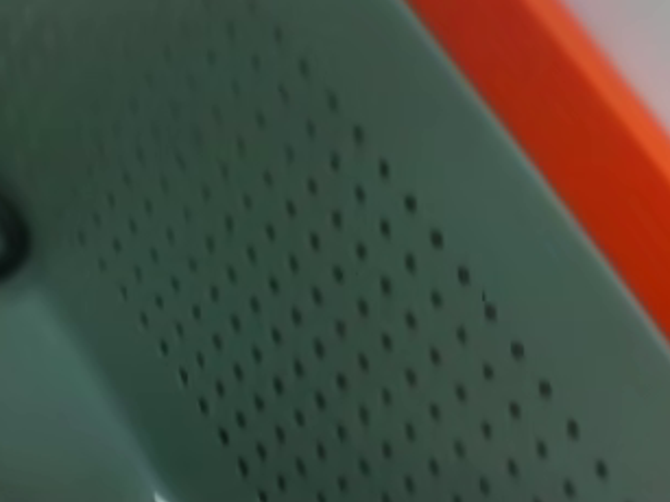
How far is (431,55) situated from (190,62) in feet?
0.237

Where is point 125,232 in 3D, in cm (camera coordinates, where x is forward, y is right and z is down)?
(36.7, -5.9, -0.5)

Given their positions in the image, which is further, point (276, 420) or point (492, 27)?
point (276, 420)

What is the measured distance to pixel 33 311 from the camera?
1.299ft

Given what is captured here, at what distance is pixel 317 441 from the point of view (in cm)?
34.1

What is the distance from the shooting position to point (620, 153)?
0.872 feet

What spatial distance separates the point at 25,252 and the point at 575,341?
18.1 cm

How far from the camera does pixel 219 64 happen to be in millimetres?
323

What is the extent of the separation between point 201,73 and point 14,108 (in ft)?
0.265

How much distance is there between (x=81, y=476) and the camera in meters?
0.374

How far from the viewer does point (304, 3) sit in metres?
0.301

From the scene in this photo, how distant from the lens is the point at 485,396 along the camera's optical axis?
0.987 feet

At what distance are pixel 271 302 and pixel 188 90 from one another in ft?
0.190

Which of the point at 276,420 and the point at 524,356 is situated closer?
the point at 524,356

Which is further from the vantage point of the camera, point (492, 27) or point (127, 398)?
point (127, 398)

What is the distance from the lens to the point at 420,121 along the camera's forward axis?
29.1cm

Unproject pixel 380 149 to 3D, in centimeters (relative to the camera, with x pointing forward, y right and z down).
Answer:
(30.0, 1.0, -2.3)

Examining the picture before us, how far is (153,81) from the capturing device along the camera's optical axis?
0.340 metres

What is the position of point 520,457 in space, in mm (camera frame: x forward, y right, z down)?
(299, 41, 46)

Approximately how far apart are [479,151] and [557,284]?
32mm

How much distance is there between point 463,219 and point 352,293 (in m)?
0.040
